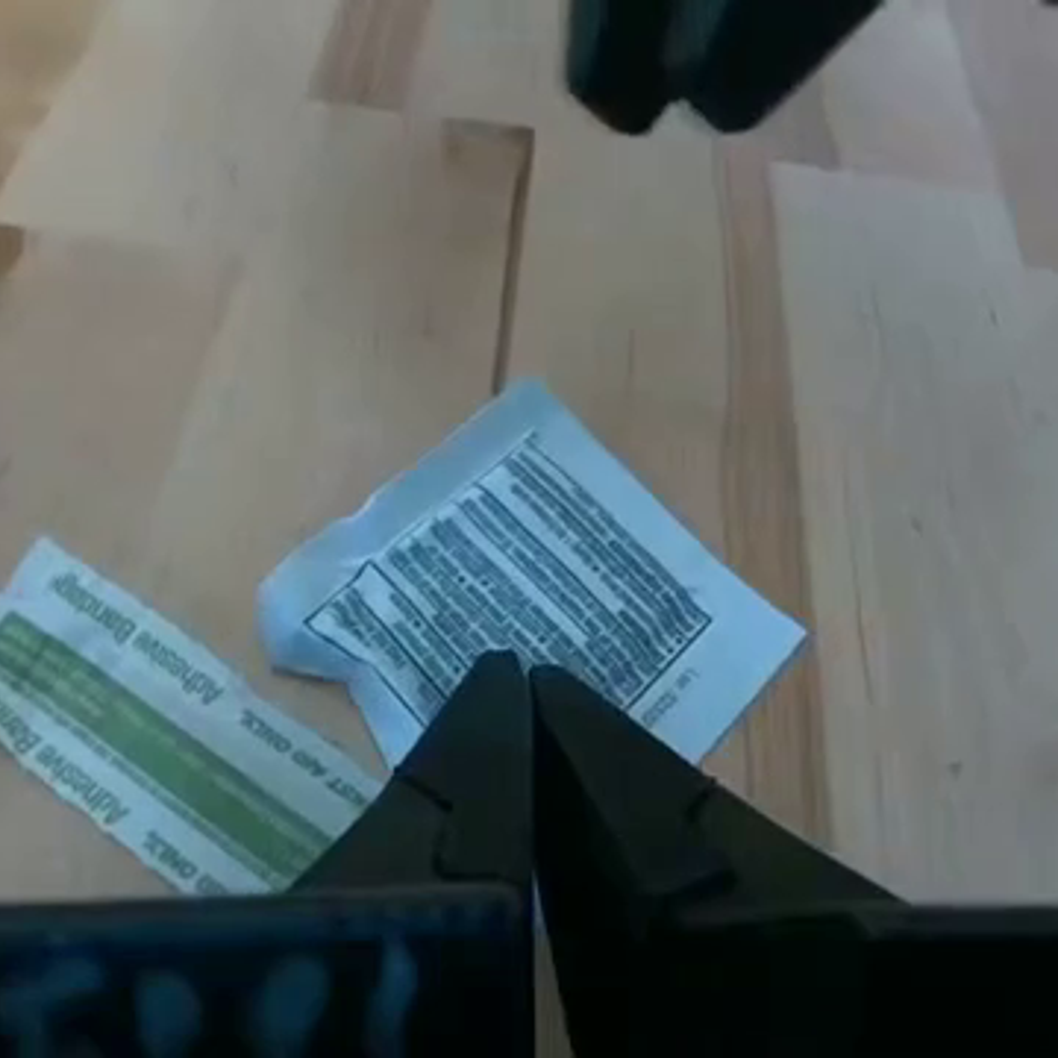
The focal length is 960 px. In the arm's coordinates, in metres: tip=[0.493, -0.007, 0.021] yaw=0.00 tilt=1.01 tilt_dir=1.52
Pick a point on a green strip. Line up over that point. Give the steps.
Green strip: at (136, 721)
Spot straight below the gripper: (533, 716)
Gap right in the picture ~ -0.046 m
Gap up in the picture ~ -0.002 m
Picture right, in the arm's axes = (cos(yaw), sin(yaw)) = (cos(0.00), sin(0.00)) = (1.000, 0.000)
Picture up, in the arm's axes = (-sin(yaw), cos(yaw)) = (0.000, 1.000)
Move = gap right * picture right + gap up * picture up = -0.046 * (1.000, 0.000) + (-0.002) * (0.000, 1.000) = (-0.046, -0.002) m
New position = tip + move = (0.493, -0.007) + (-0.046, -0.002) = (0.447, -0.009) m
Length of the move = sqrt((-0.046)**2 + (-0.002)**2) = 0.046 m
Lined up before the move (within 0.02 m)? 0.046 >= 0.02, so no
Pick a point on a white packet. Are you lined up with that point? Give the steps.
White packet: at (527, 589)
Spot straight below the gripper: (533, 716)
Gap right in the picture ~ 0.000 m
Gap up in the picture ~ 0.017 m
Picture right, in the arm's axes = (cos(yaw), sin(yaw)) = (cos(0.00), sin(0.00)) = (1.000, 0.000)
Picture up, in the arm's axes = (-sin(yaw), cos(yaw)) = (0.000, 1.000)
Move = gap right * picture right + gap up * picture up = 0.000 * (1.000, 0.000) + 0.017 * (0.000, 1.000) = (0.000, 0.017) m
New position = tip + move = (0.493, -0.007) + (0.000, 0.017) = (0.493, 0.010) m
Length of the move = sqrt(0.000**2 + 0.017**2) = 0.017 m
Lined up (within 0.02 m)? 0.017 < 0.02, so yes
